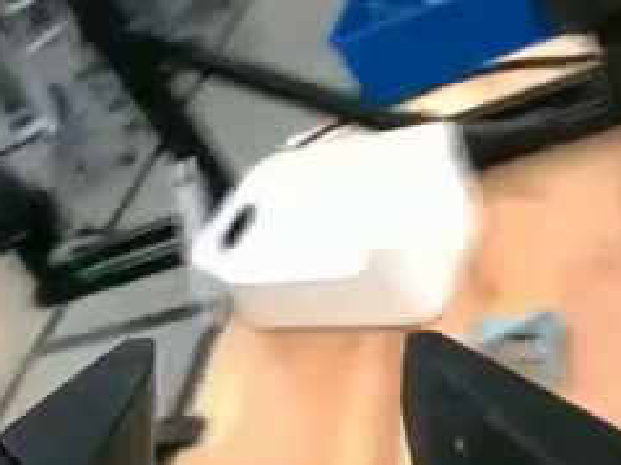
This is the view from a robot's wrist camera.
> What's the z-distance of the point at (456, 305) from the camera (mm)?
603
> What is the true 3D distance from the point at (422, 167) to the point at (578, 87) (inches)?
6.7
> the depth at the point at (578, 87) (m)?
0.713
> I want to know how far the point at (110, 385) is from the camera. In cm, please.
8.6
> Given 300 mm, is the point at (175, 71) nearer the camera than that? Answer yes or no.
No.
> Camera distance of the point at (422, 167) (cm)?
63.5
